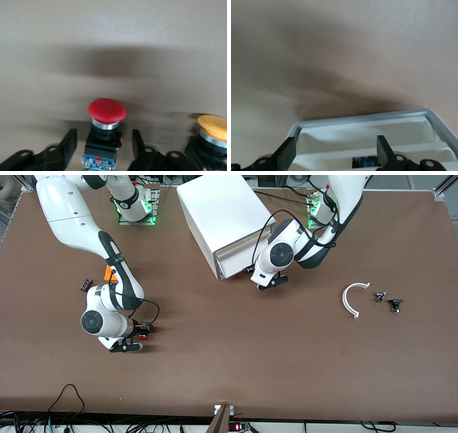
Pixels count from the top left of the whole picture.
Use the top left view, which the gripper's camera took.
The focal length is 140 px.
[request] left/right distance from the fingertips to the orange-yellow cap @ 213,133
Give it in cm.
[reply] right: 10.5
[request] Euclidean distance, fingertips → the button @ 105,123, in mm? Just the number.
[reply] 41
